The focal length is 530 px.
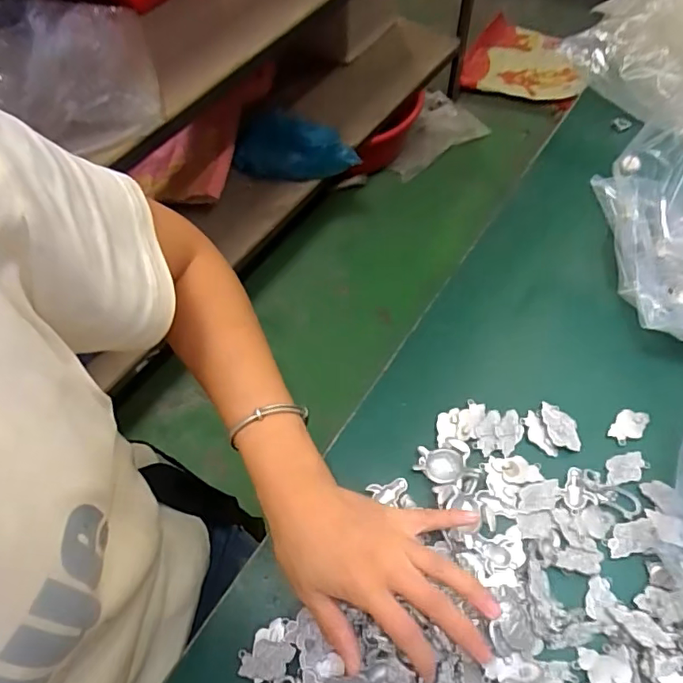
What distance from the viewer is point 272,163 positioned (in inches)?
49.62

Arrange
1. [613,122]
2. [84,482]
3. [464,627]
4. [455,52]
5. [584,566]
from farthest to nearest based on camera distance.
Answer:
1. [455,52]
2. [613,122]
3. [584,566]
4. [464,627]
5. [84,482]

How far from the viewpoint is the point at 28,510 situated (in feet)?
0.675

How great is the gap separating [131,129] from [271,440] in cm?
61.6

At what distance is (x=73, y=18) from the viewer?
88.1cm

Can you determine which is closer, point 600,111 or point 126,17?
point 600,111

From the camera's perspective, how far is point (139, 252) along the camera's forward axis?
0.310 metres

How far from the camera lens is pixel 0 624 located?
19.2 cm

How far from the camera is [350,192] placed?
4.938 ft

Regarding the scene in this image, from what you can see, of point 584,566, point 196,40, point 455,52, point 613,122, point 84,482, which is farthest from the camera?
point 455,52

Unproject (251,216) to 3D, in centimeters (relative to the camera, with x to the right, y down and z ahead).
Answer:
(-20.8, -28.4, 122.6)

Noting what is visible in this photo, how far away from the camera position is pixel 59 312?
25.0cm

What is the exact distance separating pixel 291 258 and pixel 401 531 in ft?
3.451

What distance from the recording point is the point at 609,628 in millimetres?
341

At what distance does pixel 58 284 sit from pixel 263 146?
108.2cm

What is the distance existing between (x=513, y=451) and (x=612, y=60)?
0.459m

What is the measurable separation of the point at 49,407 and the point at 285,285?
3.649ft

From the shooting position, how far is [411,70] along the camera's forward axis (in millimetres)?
1466

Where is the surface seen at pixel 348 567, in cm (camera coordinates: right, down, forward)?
(0.4, 14.1, 31.8)

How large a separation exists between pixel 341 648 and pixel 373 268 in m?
1.181

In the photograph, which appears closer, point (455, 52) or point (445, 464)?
point (445, 464)

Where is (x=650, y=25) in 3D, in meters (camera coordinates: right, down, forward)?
(0.325, -0.330, 0.584)

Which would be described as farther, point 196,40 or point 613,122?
point 196,40
